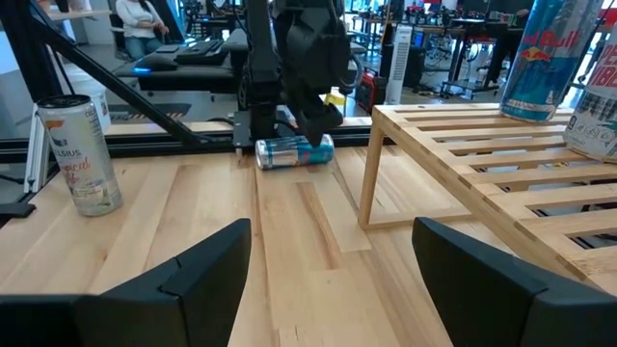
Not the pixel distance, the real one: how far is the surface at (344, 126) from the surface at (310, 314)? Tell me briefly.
Approximately 49.8 centimetres.

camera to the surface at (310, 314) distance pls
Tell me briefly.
I'd estimate 31.1 centimetres.

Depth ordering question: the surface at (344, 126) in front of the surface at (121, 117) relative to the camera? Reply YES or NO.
YES

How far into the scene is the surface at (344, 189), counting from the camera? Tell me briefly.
That's 52.1 centimetres.

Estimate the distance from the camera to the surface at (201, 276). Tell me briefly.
Close to 6.6 centimetres.

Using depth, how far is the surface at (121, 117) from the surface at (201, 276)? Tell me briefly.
Around 352.6 centimetres.

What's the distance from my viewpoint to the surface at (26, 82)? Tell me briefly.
I'd estimate 49.6 centimetres.

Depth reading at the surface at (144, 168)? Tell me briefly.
55.7 centimetres.

